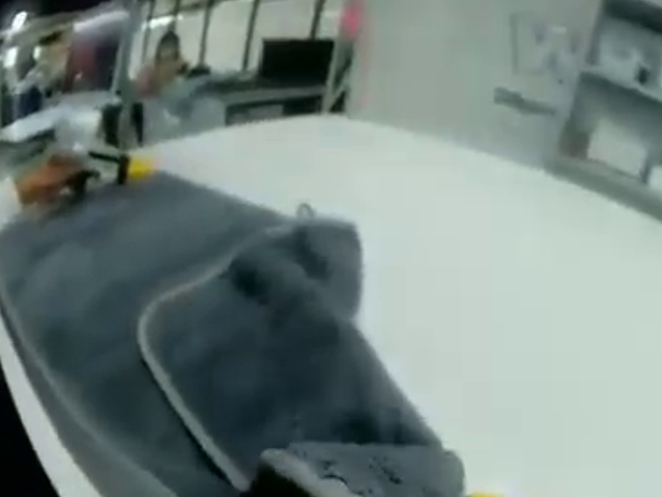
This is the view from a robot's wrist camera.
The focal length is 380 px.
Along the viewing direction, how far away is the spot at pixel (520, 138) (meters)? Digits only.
2.457
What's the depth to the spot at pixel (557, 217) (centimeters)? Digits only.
61.3
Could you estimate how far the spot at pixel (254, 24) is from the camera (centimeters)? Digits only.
412.3
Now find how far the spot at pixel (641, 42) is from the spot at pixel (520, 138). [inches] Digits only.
46.3
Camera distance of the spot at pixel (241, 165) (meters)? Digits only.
0.667
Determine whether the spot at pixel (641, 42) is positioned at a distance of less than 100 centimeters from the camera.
no
